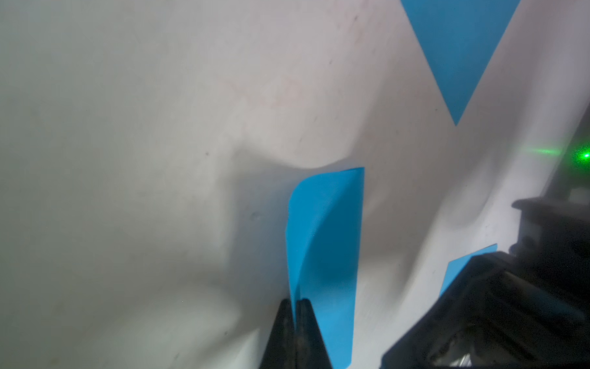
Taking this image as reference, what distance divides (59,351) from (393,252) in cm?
14.3

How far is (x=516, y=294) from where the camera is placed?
10.7cm

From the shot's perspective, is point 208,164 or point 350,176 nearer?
point 208,164

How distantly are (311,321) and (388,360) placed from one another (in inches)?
1.73

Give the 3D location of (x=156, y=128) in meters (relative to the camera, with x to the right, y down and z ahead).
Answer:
(-0.035, -0.013, 0.056)

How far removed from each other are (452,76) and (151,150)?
0.478 feet

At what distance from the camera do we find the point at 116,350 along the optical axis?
6.6 centimetres

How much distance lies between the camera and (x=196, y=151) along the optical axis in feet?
0.202

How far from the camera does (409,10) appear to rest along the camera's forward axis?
0.089 meters

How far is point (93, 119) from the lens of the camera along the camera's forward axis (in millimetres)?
50

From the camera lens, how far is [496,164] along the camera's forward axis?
18.4 centimetres

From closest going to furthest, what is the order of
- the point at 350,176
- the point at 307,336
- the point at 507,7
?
the point at 307,336, the point at 350,176, the point at 507,7

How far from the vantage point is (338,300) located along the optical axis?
0.381 ft

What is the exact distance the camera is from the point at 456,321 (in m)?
0.107

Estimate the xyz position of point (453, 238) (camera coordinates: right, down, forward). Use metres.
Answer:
(0.128, 0.041, 0.176)

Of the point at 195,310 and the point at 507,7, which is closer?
the point at 195,310

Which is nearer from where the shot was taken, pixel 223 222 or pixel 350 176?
pixel 223 222

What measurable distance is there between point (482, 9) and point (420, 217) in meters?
0.113

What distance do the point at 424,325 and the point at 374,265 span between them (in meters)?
0.034

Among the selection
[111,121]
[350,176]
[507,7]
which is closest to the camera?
[111,121]

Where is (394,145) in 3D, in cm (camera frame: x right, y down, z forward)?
(4.8, -1.8, 10.6)

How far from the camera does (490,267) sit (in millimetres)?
116
